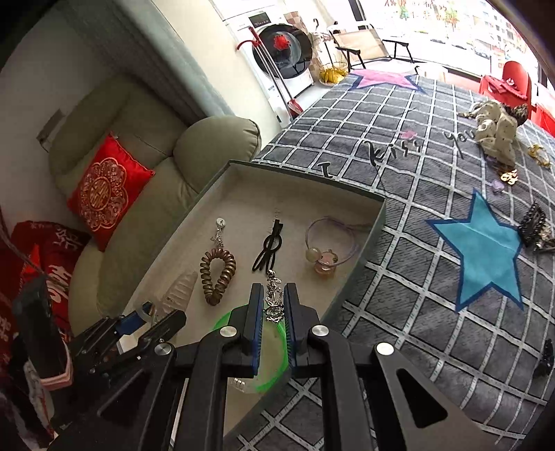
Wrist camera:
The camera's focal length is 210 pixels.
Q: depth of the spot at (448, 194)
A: Roughly 0.162 m from the viewpoint.
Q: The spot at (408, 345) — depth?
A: Close to 0.122 m.
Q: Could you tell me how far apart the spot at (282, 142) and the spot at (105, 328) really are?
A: ~0.342 m
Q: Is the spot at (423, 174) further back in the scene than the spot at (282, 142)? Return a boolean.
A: false
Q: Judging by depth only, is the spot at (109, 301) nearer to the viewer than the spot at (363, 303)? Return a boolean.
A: false
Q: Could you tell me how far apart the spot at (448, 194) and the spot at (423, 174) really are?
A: It's about 0.037 m.
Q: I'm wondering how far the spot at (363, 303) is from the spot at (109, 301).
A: roughly 0.705 m
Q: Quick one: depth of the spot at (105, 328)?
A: Maybe 0.157 m.
